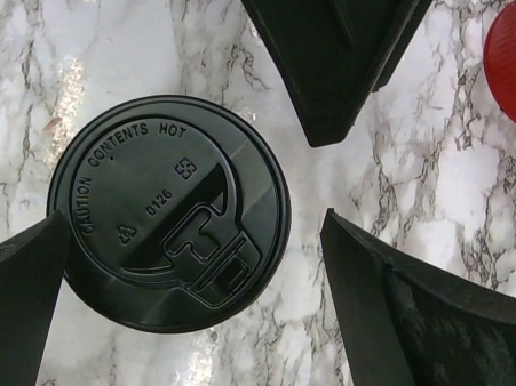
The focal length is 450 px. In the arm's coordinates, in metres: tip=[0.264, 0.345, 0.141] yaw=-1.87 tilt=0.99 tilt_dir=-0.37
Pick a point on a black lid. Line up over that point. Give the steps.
Black lid: at (168, 187)
Where the gripper would land: (192, 229)
Error right in the image ~ -0.009 m
Error up in the image ~ 0.014 m
Image right, in the arm's axes = (cos(yaw), sin(yaw)) = (cos(-1.87), sin(-1.87)) = (-0.295, -0.956)
Image up, in the arm's axes = (-sin(yaw), cos(yaw)) = (0.956, -0.295)
Move = error right * image right + error up * image up = -0.009 * (-0.295, -0.956) + 0.014 * (0.956, -0.295) = (0.016, 0.004) m
Target = tip + move = (0.264, 0.345) + (0.016, 0.004) = (0.280, 0.349) m
Length of the move = sqrt(0.016**2 + 0.004**2) = 0.016 m
Lined up before moving (within 0.02 m)? 0.016 < 0.02, so yes
